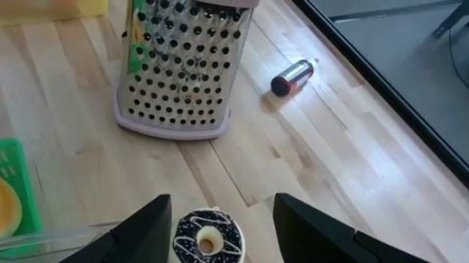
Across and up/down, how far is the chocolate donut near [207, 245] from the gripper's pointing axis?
left: 0.4 centimeters, then down: 13.8 centimeters
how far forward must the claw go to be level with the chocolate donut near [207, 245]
16.3 centimeters
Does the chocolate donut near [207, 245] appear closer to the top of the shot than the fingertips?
no
